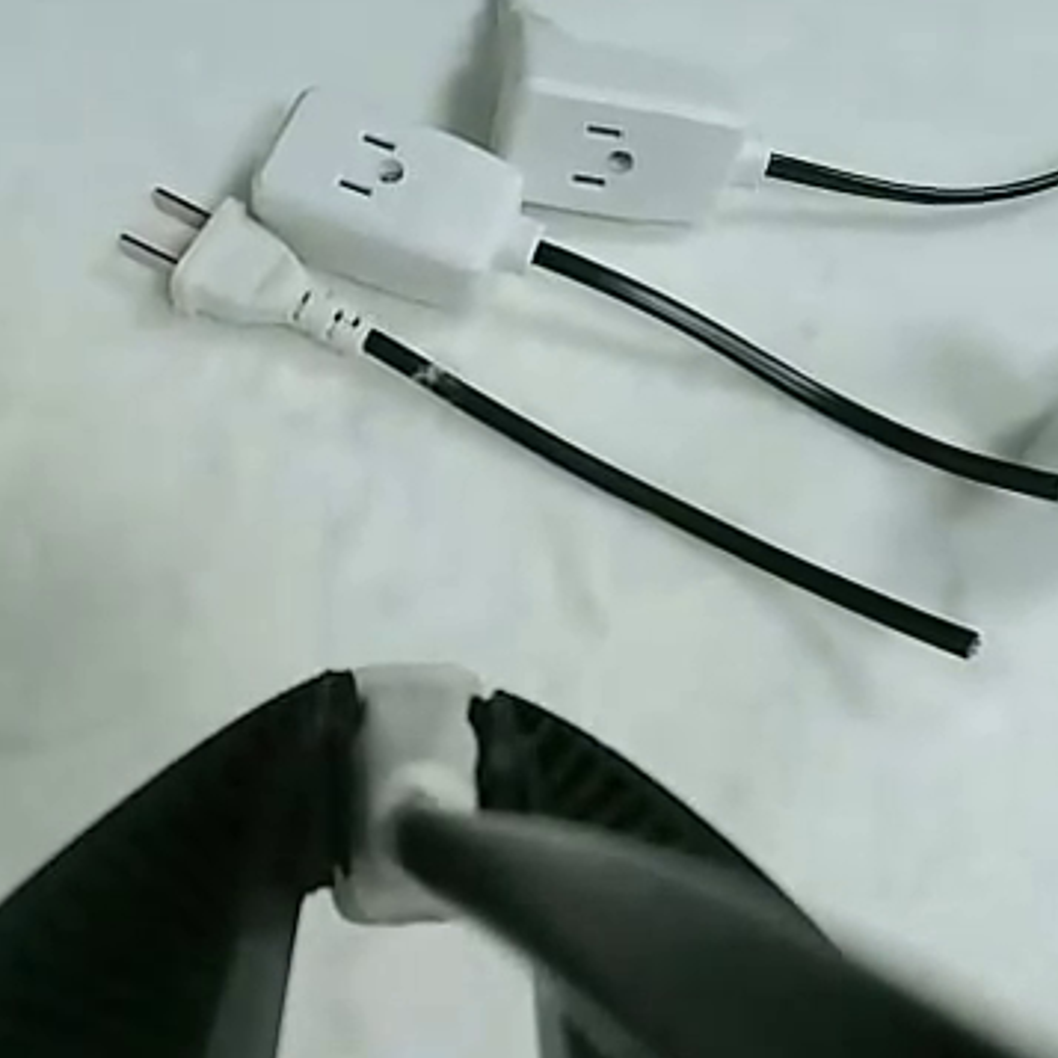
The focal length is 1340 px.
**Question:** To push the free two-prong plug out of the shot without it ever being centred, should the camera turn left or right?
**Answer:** right

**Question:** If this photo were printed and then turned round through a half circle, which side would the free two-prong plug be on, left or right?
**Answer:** right

